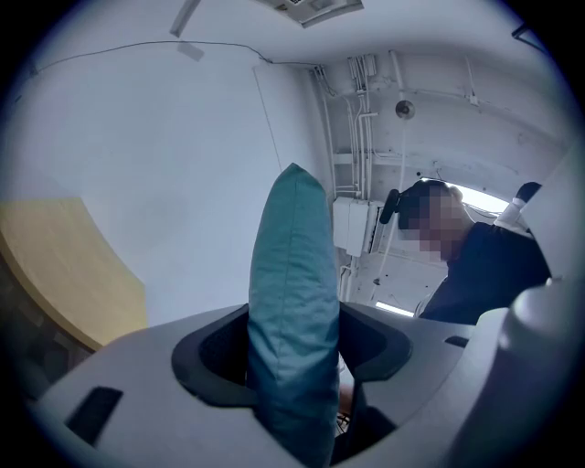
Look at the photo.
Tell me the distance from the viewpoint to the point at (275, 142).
1119 millimeters.
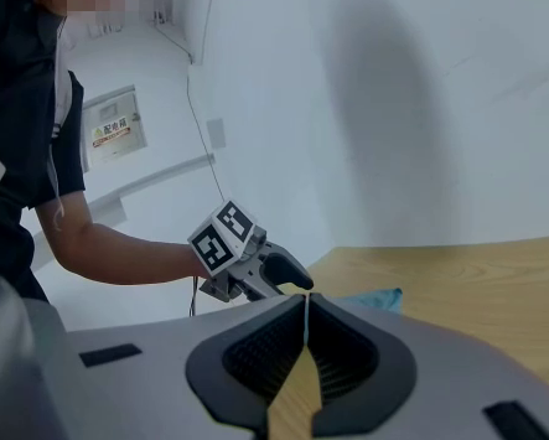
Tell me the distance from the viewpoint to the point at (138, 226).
1062 millimeters.
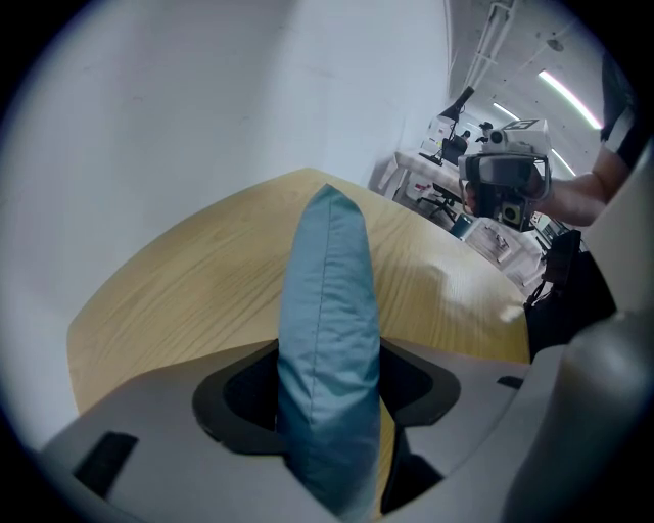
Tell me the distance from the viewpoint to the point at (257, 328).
131 millimeters.
